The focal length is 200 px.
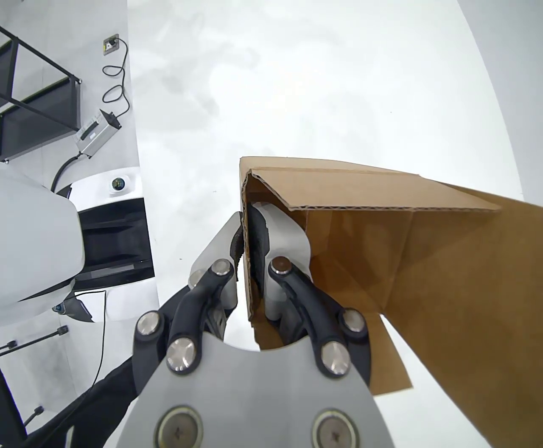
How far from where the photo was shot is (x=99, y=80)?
1.329 m

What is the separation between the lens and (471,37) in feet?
0.904

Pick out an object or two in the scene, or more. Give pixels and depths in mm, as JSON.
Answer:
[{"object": "carton", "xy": [424, 276], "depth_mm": 117}]

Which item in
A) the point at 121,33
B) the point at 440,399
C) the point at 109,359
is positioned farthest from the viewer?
the point at 121,33

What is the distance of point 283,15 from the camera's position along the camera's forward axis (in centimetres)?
32.9

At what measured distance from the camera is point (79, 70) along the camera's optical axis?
1339 mm

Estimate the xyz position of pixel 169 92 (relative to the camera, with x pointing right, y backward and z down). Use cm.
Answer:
(-17.6, -35.3, -22.5)

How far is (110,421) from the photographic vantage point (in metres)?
0.550

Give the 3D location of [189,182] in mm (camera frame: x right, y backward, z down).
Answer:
(-131, -339, -59)

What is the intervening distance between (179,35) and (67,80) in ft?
5.428

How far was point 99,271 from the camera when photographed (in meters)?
0.688

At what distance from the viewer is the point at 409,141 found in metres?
0.292

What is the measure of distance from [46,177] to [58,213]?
1.545 meters

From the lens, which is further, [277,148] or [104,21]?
[104,21]

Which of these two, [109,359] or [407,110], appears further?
[109,359]

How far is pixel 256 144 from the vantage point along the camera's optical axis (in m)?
0.328

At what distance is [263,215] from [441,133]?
1.140ft

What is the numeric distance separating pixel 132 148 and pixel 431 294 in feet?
5.005
